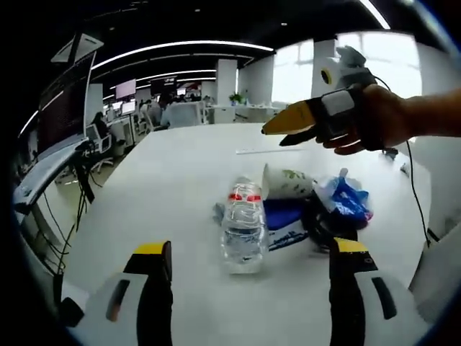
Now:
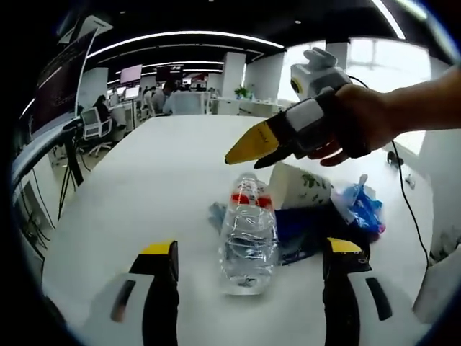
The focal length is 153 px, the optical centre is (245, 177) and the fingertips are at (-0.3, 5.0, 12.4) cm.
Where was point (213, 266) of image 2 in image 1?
[216, 253]
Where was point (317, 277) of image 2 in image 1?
[307, 259]
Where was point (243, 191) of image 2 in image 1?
[238, 191]
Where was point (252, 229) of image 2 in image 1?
[246, 219]
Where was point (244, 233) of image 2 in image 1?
[240, 223]
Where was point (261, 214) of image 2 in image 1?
[251, 206]
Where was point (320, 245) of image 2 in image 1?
[308, 232]
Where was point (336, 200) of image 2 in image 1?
[319, 192]
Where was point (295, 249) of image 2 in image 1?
[285, 235]
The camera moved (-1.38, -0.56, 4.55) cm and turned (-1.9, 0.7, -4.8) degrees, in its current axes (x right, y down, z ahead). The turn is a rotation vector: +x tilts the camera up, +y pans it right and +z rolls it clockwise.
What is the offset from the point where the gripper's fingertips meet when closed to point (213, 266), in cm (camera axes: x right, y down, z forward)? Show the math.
In image 1: (216, 253)
Lens distortion: too large to triangulate
Depth ≈ 14.5 cm
Right of the camera ≈ -3.5 cm
Down from the camera ≈ 9.7 cm
Offset = (right, down, depth) − fingertips = (-3.5, 9.7, 14.5) − (-0.3, 5.0, 12.4) = (-3.2, 4.7, 2.1) cm
Would the fingertips close on that exact spot? no
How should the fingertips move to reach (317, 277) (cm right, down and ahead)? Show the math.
In image 1: (307, 259)
Lens distortion: too large to triangulate
Depth ≈ 14.0 cm
Right of the camera ≈ 8.7 cm
Down from the camera ≈ 11.9 cm
Offset = (right, down, depth) − fingertips = (8.7, 11.9, 14.0) − (-0.3, 5.0, 12.4) = (9.0, 6.9, 1.6) cm
Would the fingertips close on that exact spot? no
